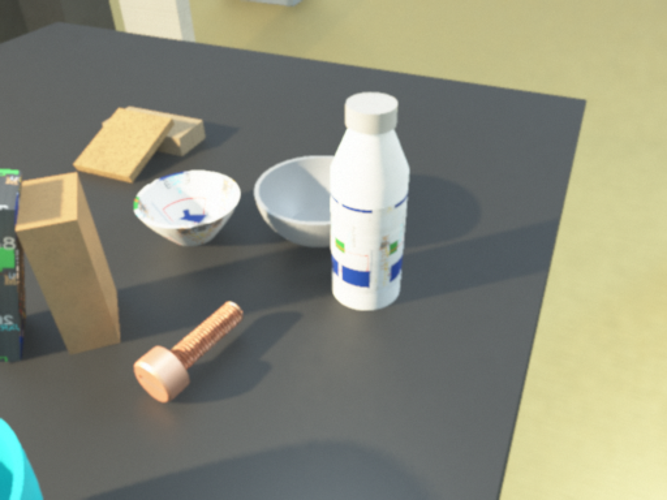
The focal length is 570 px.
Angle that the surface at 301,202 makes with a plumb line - 47°
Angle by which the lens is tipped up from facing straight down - 52°
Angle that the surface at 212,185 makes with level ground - 60°
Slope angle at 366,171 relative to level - 68°
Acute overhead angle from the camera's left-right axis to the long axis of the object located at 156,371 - 56°
